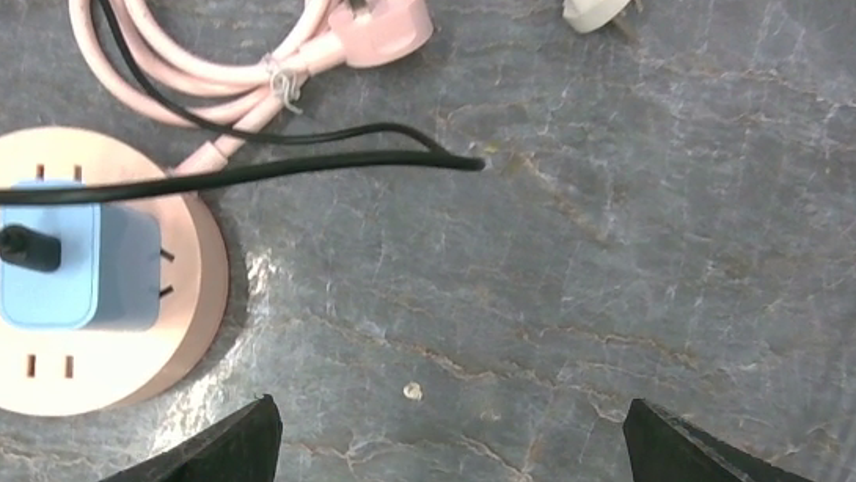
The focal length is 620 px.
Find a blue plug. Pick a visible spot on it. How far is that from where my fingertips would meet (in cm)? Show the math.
Where the fingertips would meet: pixel (452, 415), depth ≈ 14.9 cm
Blue plug: pixel (106, 281), depth ≈ 17.5 cm
Ahead = object depth - fingertip depth = 17.5 - 14.9 = 2.6 cm
Right of the fingertips ≈ -10.0 cm
Down from the fingertips ≈ -3.4 cm
Straight-line distance = sqrt(ahead^2 + right^2 + down^2) = sqrt(2.6^2 + (-10.0)^2 + (-3.4)^2) = 10.9 cm
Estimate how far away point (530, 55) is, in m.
0.250
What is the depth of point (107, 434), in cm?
23.7
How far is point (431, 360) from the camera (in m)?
0.244
